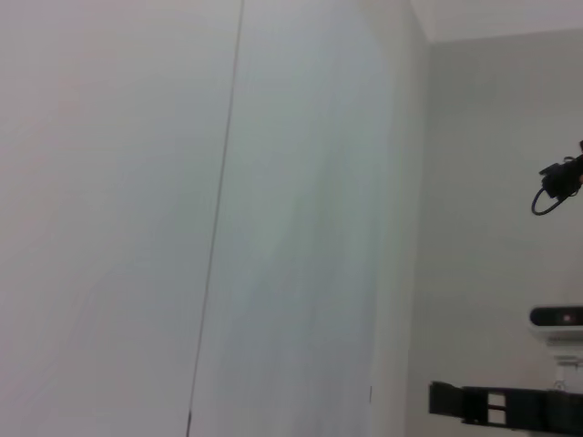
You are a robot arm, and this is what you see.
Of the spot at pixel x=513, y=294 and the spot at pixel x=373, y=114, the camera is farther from the spot at pixel x=513, y=294.
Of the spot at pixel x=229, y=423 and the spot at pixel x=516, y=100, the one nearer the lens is the spot at pixel x=229, y=423.
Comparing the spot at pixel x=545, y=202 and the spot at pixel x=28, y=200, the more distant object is the spot at pixel x=545, y=202.
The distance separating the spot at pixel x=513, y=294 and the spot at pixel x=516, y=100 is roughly 0.62 meters.
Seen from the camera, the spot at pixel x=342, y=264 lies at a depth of 1.18 meters.
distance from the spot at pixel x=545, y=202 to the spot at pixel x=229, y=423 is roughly 1.28 meters
